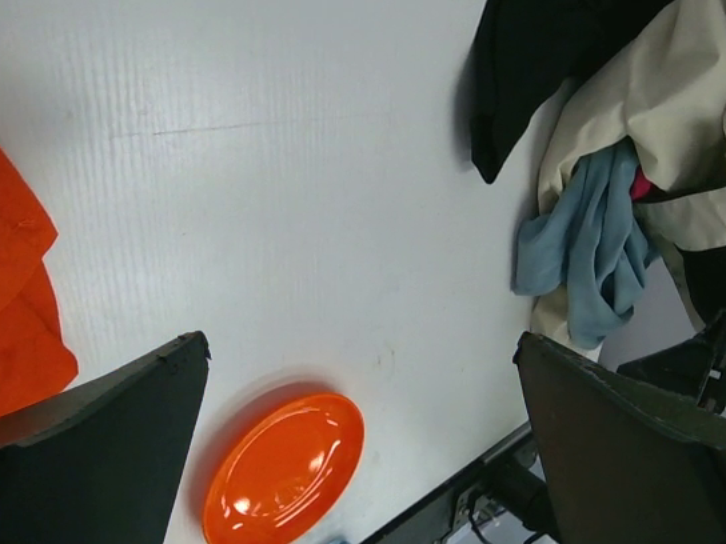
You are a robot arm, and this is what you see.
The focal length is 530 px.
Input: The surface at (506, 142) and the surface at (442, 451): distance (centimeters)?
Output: 35.3 cm
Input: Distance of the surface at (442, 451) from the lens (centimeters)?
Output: 59.3 cm
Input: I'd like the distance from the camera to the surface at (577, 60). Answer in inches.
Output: 17.5 in
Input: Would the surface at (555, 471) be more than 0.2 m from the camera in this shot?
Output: no
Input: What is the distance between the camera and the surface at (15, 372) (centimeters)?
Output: 23.1 cm
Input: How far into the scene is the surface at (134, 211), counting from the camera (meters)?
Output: 0.268 m
